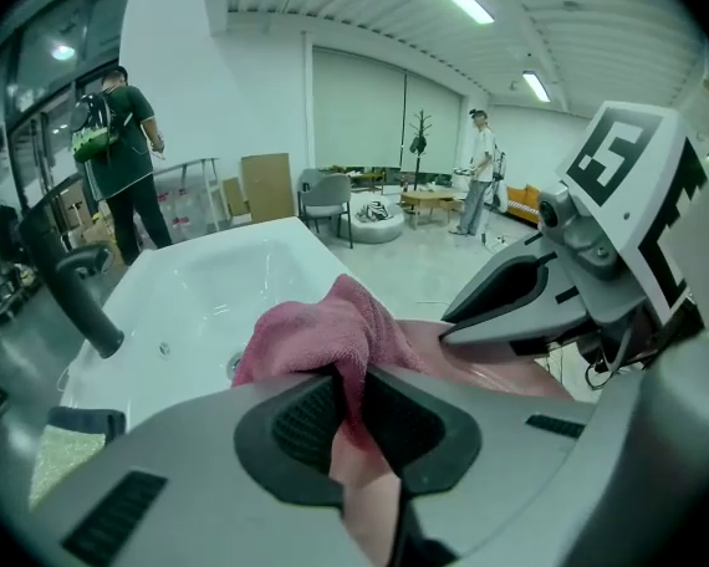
Q1. How much depth separates the spot at pixel (307, 158) from the spot at pixel (496, 229) in centimeters?
A1. 74 centimeters.

Q2. Which object lies further away from the lens, the spot at pixel (409, 223) or the cloth near (321, 330)?
A2. The spot at pixel (409, 223).

Q3. For this image, determine the depth of the spot at pixel (306, 165). [centimeters]
A3. 234 centimeters.

Q4. Is it the spot at pixel (274, 216) or the spot at pixel (417, 297) that's closer to the camera?
A4. The spot at pixel (417, 297).

Q5. Say the depth of the spot at pixel (435, 146). [centimeters]
A5. 343 centimeters.

Q6. Distance of the spot at pixel (409, 223) relative to the cloth near (321, 330) in centimeters?
A6. 302 centimeters.

Q7. Give an estimate of the distance between the spot at pixel (274, 216) and the spot at pixel (496, 229). [centimeters]
A7. 387 centimeters.

